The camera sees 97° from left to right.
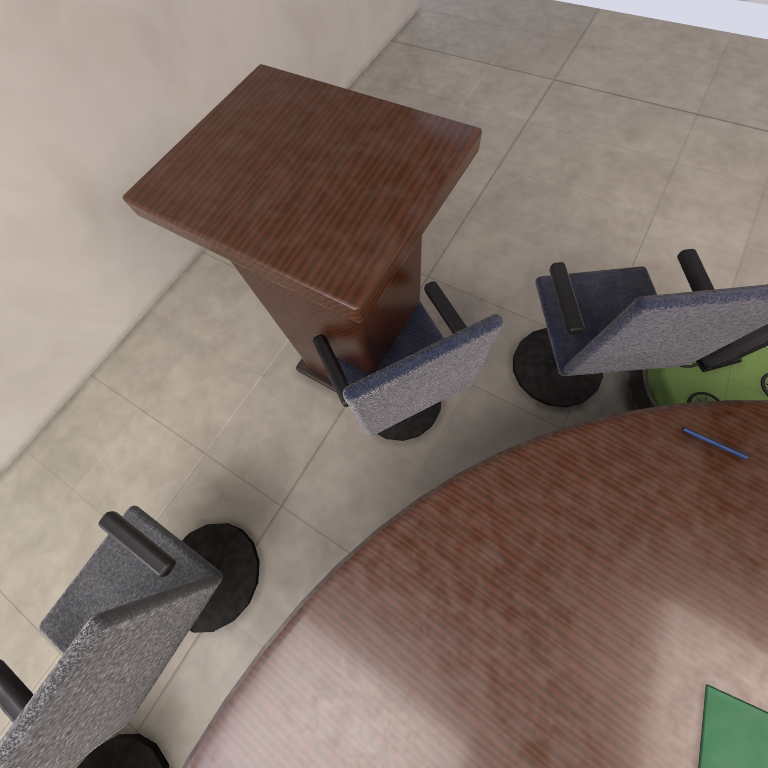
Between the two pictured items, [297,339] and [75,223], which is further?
[75,223]

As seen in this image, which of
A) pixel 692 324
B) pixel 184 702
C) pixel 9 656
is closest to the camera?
pixel 692 324

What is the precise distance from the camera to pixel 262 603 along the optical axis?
1494 millimetres

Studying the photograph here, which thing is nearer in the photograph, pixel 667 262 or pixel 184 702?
pixel 184 702

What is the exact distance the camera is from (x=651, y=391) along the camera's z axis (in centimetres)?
151.5

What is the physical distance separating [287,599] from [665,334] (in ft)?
5.651

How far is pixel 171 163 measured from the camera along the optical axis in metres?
0.831

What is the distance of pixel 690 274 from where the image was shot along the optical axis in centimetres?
113.8

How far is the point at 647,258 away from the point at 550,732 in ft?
7.324

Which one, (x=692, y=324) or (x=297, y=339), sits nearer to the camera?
(x=692, y=324)

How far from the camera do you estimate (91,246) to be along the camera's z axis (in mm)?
1685

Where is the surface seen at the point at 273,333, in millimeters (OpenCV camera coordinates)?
(-645, -295, 1968)

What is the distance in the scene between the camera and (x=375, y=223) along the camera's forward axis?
71.2cm

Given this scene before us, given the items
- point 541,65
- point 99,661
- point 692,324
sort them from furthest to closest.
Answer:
1. point 541,65
2. point 692,324
3. point 99,661

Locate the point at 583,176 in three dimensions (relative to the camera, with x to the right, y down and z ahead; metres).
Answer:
(1.294, -1.346, 2.188)

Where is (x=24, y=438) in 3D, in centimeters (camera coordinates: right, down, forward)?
(-194.0, 29.4, 182.1)

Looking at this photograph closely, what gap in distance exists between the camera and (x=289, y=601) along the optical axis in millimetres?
1488

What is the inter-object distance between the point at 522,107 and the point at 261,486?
3.098 meters

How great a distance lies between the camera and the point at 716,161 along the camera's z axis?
2.143 meters

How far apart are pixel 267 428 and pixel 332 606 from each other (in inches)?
43.64

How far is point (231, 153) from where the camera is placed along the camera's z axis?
0.825 m

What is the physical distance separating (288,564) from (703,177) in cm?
327.1

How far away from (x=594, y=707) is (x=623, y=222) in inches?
92.44
